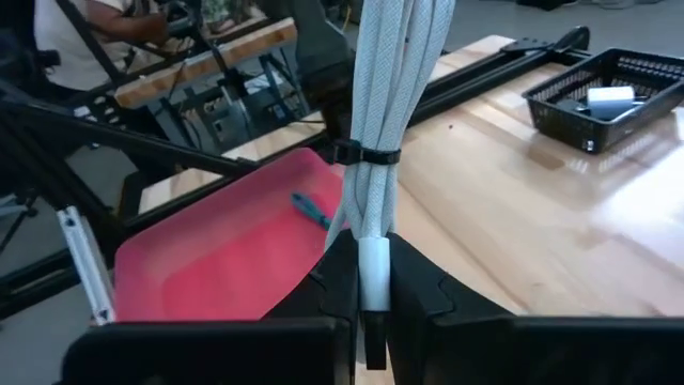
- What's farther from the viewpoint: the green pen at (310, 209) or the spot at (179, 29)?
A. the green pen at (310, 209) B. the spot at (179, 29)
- B. the spot at (179, 29)
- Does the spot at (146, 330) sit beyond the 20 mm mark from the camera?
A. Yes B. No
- A. Yes
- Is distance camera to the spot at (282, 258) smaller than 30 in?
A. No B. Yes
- B. Yes
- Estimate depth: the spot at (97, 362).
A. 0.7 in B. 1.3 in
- B. 1.3 in
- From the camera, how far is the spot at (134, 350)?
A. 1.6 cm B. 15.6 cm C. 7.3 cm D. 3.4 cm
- D. 3.4 cm
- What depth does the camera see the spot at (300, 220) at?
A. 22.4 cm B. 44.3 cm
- B. 44.3 cm
